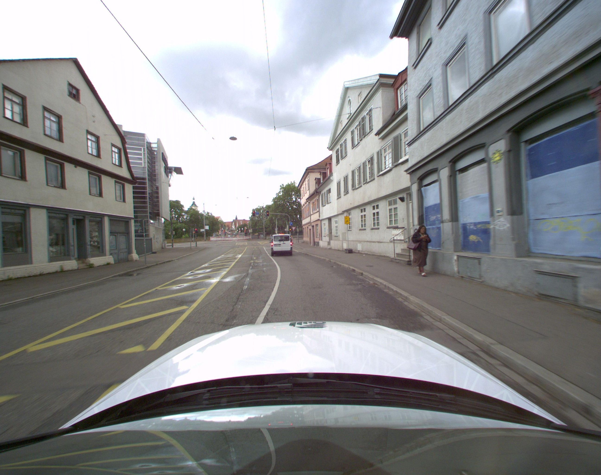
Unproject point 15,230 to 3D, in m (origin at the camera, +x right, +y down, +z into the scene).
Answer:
(-14.02, -0.29, 10.92)

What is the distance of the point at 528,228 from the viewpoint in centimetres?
461

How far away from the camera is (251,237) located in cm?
6292

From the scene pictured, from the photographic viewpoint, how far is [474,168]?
587 cm

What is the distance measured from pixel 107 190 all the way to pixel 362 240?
19.2 meters

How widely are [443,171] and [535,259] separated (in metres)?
3.65

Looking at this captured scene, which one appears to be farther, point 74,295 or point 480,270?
point 74,295

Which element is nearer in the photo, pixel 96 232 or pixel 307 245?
pixel 96 232

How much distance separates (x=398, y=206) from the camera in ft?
39.6

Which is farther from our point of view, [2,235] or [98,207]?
[98,207]

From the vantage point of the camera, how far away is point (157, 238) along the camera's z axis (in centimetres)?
3356

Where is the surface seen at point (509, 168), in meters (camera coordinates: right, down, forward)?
(4.31, -1.39, 4.73)

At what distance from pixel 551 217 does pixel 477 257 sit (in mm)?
1678

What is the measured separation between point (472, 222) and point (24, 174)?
63.7 feet

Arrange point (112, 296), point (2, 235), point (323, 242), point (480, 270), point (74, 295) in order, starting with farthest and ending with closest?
point (323, 242)
point (2, 235)
point (74, 295)
point (112, 296)
point (480, 270)

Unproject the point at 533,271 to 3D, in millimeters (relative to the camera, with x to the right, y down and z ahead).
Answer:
(4256, 640, 4177)

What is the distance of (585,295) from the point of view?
343cm

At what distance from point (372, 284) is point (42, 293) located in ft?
36.2

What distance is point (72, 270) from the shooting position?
1327cm

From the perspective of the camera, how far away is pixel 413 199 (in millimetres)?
8867

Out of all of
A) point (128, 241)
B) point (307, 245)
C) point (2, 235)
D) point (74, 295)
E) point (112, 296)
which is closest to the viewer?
point (112, 296)

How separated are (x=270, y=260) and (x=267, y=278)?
7.32 meters

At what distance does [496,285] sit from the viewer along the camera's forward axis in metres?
5.05
